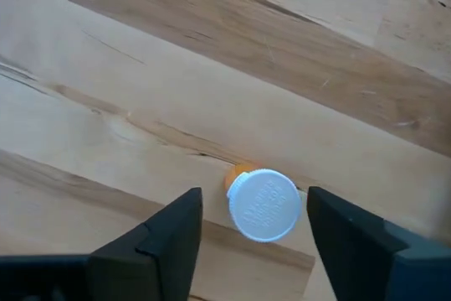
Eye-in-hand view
To pick up the white cap at pixel x=263, y=194, how wide is it across? (in cm) Reply in plain English.
=> 2.6 cm
